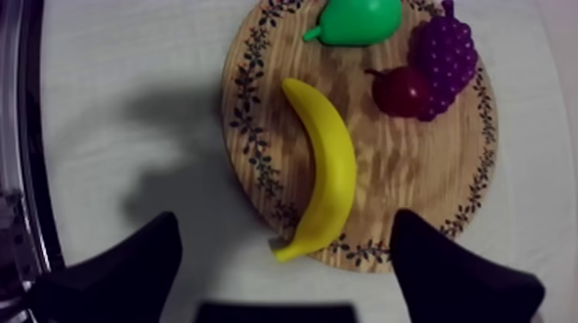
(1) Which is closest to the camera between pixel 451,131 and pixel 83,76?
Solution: Pixel 83,76
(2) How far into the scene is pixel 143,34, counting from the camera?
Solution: 25.0cm
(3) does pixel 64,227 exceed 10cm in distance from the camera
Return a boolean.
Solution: True
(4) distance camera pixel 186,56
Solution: 26.1cm
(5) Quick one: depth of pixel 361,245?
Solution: 28.8cm
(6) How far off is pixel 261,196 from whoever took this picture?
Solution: 26.4cm
